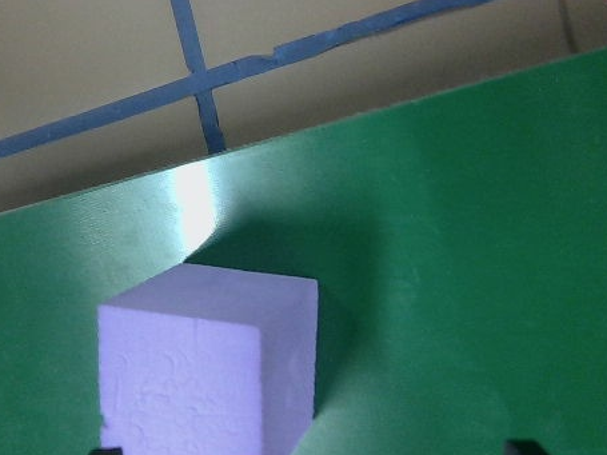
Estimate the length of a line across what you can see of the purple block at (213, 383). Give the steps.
True span ≈ 7.8 cm
Endpoints: (100, 378), (312, 388)
Span in pixels = √((312 - 100)² + (388 - 378)²) = 212 px
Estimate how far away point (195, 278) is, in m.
0.236
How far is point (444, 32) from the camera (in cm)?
26.9
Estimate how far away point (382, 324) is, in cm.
23.3
